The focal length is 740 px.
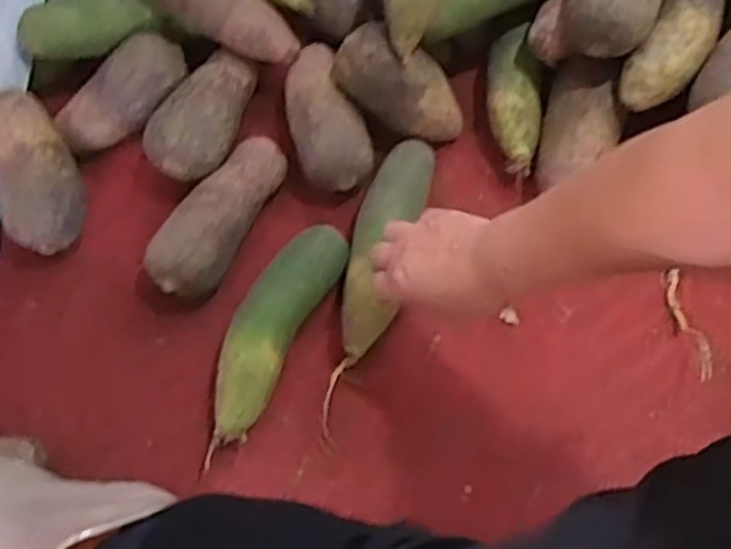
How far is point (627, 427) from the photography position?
0.646 meters

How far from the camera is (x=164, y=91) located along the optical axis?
70.9 centimetres

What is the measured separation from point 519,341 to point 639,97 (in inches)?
9.27

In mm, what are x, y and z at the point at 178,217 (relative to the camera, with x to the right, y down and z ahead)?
(-162, -50, 640)

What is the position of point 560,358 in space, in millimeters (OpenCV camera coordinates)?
(173, 74, 657)

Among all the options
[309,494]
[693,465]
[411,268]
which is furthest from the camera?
[309,494]

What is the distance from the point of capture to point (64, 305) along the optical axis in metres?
0.693

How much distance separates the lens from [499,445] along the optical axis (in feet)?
2.107

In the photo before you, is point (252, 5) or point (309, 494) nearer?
point (309, 494)

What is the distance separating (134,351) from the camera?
26.92 inches

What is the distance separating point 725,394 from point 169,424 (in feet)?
1.610

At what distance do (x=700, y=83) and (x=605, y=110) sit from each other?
0.078m

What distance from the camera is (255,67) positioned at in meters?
0.723

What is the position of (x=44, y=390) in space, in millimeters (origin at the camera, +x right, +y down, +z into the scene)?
(-285, 103, 656)

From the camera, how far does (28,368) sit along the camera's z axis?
664 mm

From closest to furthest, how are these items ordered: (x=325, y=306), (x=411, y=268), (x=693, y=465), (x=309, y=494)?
(x=693, y=465)
(x=411, y=268)
(x=309, y=494)
(x=325, y=306)

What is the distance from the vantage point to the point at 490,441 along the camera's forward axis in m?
0.643

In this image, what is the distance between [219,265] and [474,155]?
263 mm

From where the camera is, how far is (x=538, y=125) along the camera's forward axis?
0.690 metres

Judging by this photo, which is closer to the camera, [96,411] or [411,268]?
[411,268]

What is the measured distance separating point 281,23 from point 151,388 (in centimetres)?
36.2

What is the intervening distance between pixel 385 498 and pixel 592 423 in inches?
7.63
